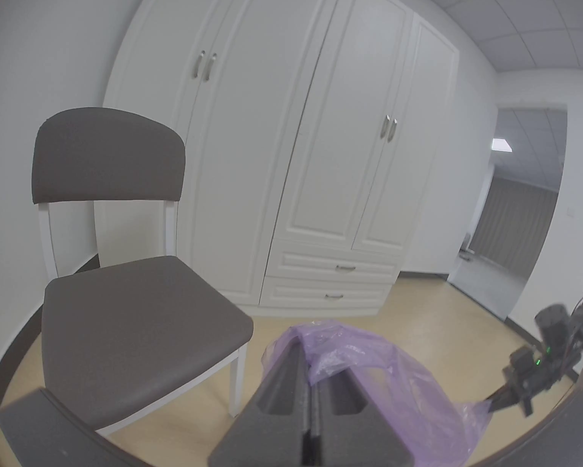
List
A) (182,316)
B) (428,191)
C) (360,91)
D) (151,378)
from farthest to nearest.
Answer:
(428,191) → (360,91) → (182,316) → (151,378)

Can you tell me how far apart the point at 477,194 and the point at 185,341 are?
287.7cm

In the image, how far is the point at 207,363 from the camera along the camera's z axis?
272mm

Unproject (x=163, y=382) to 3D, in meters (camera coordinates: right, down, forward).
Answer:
(-0.185, 0.207, 0.208)

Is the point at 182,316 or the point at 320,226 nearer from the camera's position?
the point at 182,316

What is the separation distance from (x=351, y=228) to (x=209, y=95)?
0.816 meters

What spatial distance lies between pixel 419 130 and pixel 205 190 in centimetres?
103.2

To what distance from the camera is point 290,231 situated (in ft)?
2.790

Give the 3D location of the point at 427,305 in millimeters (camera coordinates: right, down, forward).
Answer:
(1181, 633, 1420)

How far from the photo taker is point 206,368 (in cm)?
26.8

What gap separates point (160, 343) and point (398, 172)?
3.484 feet

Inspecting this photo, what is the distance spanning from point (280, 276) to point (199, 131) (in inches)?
27.42

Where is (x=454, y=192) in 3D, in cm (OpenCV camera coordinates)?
(169.7, -44.2, 163.6)

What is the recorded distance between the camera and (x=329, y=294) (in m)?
1.021

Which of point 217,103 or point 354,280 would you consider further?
point 354,280

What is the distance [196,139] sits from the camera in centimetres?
64.8

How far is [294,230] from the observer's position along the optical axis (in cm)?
85.3

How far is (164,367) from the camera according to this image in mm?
230

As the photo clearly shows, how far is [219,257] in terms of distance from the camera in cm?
82.6

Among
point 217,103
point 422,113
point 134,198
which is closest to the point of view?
point 134,198

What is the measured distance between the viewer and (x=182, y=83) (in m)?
0.560

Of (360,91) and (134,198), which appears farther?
(360,91)

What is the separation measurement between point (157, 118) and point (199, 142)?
0.194 meters
